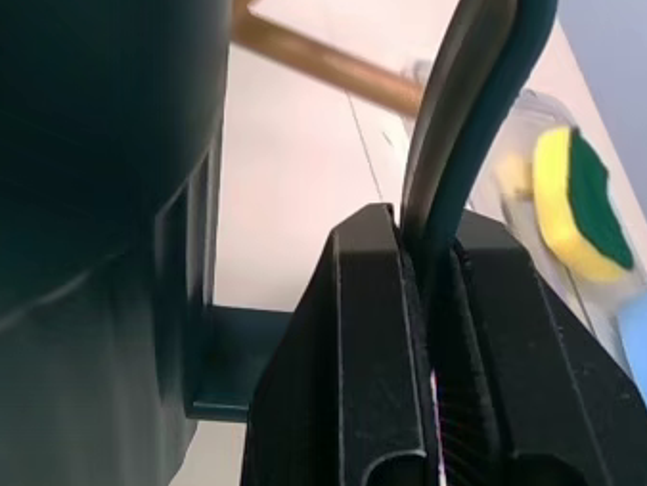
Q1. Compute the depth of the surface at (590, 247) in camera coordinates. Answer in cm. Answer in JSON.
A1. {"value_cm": 43.3}

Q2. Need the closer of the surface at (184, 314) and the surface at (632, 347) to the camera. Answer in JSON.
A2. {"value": "surface at (184, 314)"}

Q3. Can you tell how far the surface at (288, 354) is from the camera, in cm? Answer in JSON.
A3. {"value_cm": 6.8}

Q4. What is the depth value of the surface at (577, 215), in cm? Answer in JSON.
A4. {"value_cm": 44.0}

